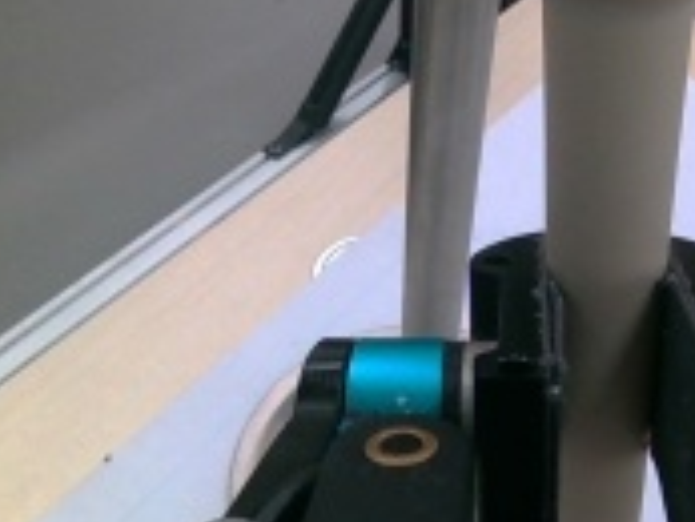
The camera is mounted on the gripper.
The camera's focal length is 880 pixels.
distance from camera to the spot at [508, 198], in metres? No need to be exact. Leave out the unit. 0.46
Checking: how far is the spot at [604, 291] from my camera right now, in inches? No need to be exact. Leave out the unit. 4
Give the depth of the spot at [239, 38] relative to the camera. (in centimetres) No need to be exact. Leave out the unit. 166
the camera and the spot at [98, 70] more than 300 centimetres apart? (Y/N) N
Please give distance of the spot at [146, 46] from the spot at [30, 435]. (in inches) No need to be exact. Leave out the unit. 53
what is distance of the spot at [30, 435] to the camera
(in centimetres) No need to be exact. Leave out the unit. 38
